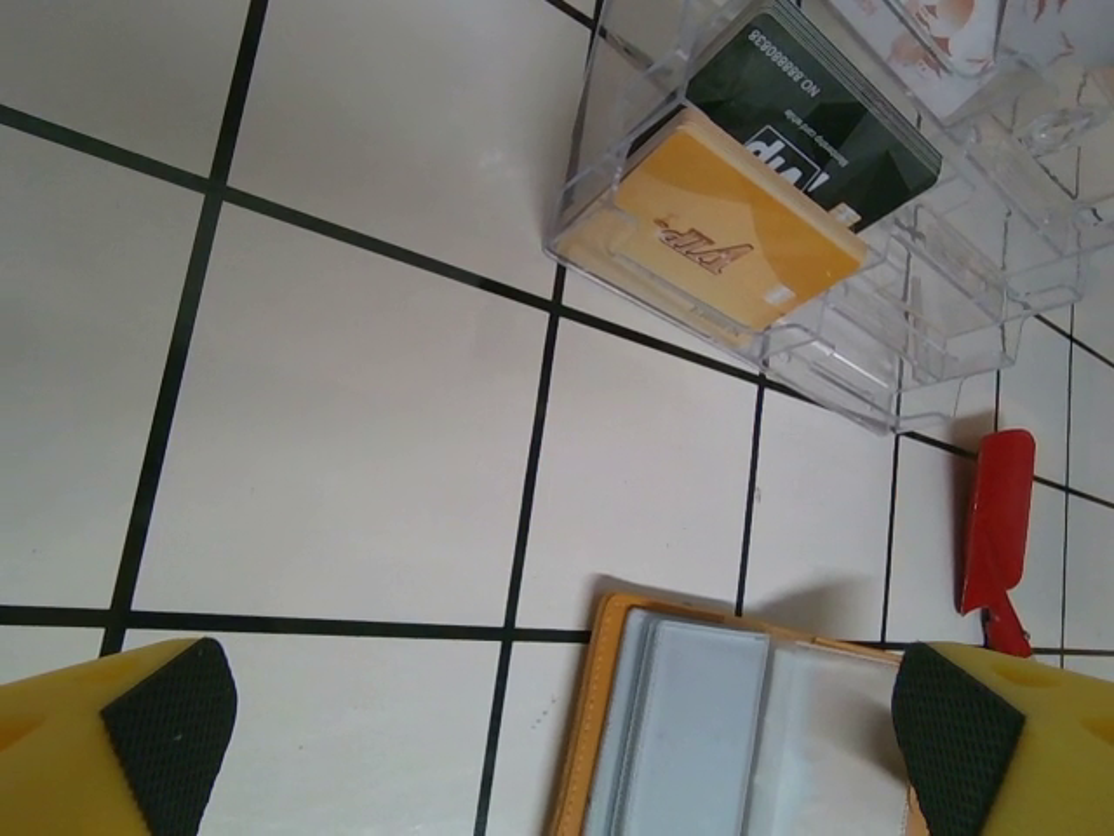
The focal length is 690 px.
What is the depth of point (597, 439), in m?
0.22
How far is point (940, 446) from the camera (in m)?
0.35
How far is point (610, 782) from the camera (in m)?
0.21
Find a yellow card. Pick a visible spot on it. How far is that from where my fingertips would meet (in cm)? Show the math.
Where the fingertips would meet: at (564, 672), depth ≈ 9.4 cm
Yellow card: at (740, 234), depth ≈ 20.8 cm
Forward = object depth - fingertip depth = 20.8 - 9.4 = 11.4 cm
Right of the fingertips ≈ 5.5 cm
Down from the fingertips ≈ -9.1 cm
Distance = sqrt(forward^2 + right^2 + down^2) = sqrt(11.4^2 + 5.5^2 + (-9.1)^2) = 15.6 cm
